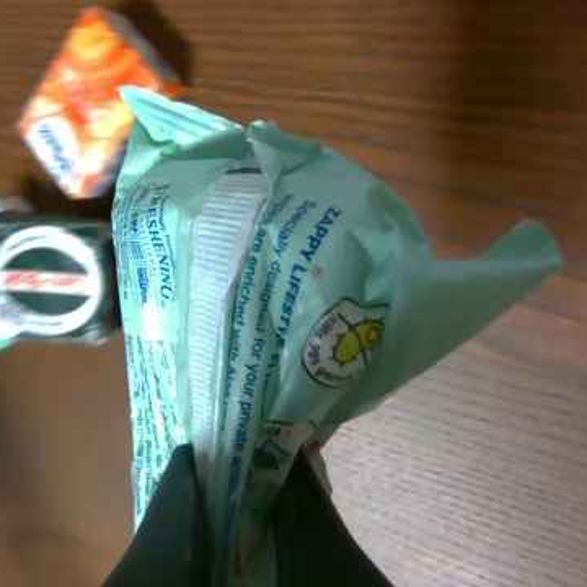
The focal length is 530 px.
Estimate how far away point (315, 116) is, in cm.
21.8
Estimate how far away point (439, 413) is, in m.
0.21
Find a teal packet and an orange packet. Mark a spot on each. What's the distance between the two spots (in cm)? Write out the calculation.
Teal packet: at (295, 304), depth ≈ 7.7 cm
Orange packet: at (77, 119), depth ≈ 24.1 cm
Offset across the image ≈ 11.1 cm
Depth offset = 24.1 − 7.7 = 16.4 cm
Total distance = √(offset across the image² + depth offset²) = √(11.1² + 16.4²) = 19.8 cm
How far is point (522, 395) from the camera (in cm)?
19.6
